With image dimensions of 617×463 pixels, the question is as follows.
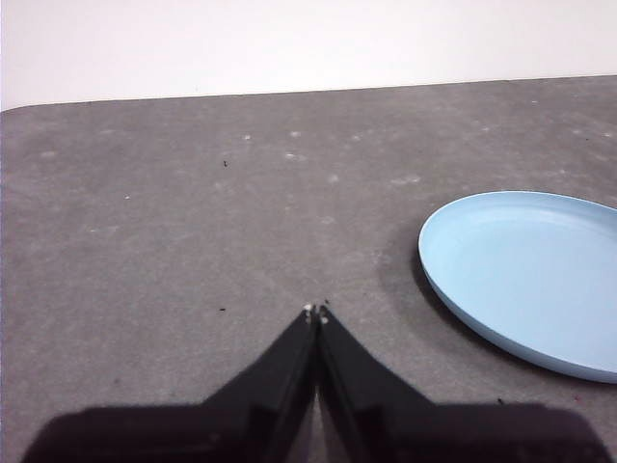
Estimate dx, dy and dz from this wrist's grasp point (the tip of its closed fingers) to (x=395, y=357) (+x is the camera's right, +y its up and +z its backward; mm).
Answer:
(50, -51, -140)

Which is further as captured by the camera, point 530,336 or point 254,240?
point 254,240

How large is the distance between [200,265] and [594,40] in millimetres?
878

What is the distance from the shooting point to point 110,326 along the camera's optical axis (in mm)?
294

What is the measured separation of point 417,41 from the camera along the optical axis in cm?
77.5

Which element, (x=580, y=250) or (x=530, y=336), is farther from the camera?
(x=580, y=250)

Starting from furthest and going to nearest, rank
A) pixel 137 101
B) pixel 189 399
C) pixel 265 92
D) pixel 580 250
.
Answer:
1. pixel 265 92
2. pixel 137 101
3. pixel 580 250
4. pixel 189 399

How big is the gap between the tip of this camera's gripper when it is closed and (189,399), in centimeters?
15.0

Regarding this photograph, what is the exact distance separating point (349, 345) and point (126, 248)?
1.033ft

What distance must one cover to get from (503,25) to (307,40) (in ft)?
1.165

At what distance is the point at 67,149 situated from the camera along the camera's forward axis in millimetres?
548

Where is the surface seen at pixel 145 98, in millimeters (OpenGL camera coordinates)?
(-286, 224, -738)

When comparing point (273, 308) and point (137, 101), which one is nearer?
point (273, 308)

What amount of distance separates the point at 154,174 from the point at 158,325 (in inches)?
9.69

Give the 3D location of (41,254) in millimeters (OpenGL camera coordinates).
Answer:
(-225, -18, -362)

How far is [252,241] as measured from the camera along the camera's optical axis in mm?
379

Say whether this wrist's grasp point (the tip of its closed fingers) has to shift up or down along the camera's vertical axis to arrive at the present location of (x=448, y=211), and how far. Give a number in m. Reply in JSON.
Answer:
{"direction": "up", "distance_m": 0.044}

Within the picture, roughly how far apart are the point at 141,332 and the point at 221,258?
0.090 metres

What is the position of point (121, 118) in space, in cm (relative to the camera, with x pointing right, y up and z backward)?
(-28.9, 17.0, -65.5)

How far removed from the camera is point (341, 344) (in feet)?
0.338

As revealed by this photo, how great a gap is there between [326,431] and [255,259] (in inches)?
10.05

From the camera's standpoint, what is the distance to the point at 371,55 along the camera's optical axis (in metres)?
0.772

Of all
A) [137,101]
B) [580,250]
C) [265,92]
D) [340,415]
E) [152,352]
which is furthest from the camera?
[265,92]

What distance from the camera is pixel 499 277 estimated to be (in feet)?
1.086

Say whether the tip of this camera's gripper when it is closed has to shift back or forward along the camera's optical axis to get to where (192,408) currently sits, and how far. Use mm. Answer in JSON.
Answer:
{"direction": "back", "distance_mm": 75}

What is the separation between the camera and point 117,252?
365mm

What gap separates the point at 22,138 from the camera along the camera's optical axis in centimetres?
58.5
